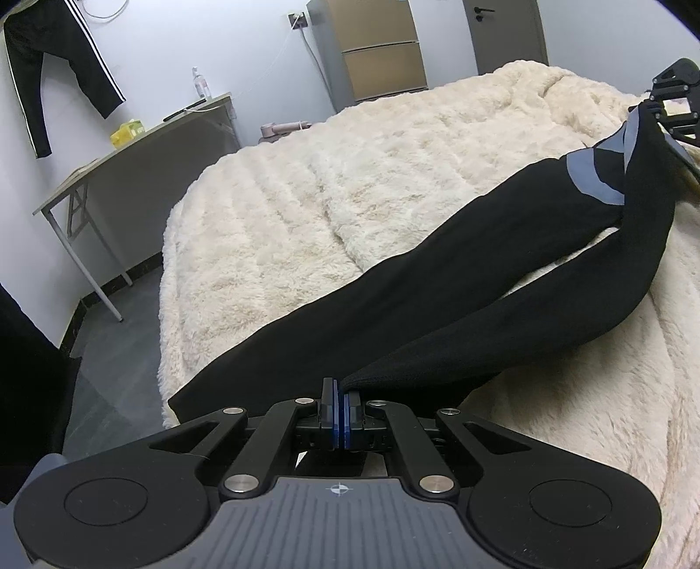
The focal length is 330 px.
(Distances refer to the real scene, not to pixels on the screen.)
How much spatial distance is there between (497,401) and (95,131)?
1.803 metres

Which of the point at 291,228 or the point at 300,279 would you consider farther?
the point at 291,228

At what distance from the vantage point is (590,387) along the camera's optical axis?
18.4 centimetres

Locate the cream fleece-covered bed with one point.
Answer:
[328,197]

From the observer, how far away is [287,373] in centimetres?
25.6

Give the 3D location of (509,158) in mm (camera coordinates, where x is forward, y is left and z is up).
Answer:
(431, -271, 246)

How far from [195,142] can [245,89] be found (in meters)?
0.350

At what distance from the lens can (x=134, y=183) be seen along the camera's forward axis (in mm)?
1311

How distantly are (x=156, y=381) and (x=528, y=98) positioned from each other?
1.457 metres

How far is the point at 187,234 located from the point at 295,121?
4.223 feet

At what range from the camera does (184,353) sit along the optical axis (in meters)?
0.316

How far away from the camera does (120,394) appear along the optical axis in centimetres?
101.5

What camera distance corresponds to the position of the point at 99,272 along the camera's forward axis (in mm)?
1475

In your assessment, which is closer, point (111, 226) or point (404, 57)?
point (404, 57)

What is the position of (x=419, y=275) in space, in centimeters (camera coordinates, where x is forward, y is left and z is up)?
(29.6, -7.4, 3.4)

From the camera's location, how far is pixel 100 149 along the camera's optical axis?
1.133 meters

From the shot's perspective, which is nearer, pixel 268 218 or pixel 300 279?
pixel 300 279

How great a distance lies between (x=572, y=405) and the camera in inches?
7.16
